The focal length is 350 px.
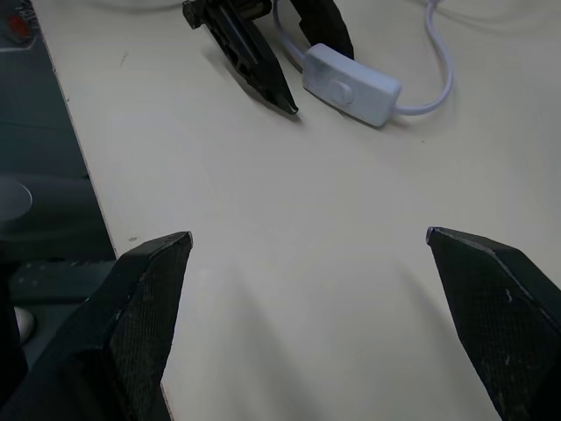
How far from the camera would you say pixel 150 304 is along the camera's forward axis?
0.07 m

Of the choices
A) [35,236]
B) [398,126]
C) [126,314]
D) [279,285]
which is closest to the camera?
[126,314]

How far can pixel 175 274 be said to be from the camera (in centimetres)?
8.9

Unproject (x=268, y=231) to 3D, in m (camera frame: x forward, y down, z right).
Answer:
(0.175, 0.011, -0.004)

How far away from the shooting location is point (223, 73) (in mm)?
225

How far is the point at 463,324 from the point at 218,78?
0.650 ft

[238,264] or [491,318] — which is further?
[238,264]

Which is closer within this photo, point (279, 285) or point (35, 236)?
point (279, 285)

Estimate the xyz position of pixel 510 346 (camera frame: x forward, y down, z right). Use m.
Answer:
(0.066, 0.026, 0.045)

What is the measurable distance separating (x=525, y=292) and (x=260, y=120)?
6.71 inches

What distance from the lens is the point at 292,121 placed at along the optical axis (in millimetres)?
208

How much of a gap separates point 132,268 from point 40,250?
0.35 metres

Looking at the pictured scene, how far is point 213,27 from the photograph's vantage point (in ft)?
0.68

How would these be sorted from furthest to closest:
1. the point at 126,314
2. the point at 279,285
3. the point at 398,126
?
the point at 398,126 > the point at 279,285 > the point at 126,314

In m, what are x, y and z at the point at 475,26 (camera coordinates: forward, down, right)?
(0.245, -0.131, 0.143)

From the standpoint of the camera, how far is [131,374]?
6.2 cm

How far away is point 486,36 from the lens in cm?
24.0

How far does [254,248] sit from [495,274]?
114 millimetres

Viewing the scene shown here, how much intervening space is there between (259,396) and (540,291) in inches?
4.39

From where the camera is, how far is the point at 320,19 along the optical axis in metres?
0.21

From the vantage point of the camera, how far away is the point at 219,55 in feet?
0.76

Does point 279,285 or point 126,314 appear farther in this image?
point 279,285

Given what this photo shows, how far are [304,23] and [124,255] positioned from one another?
0.20m
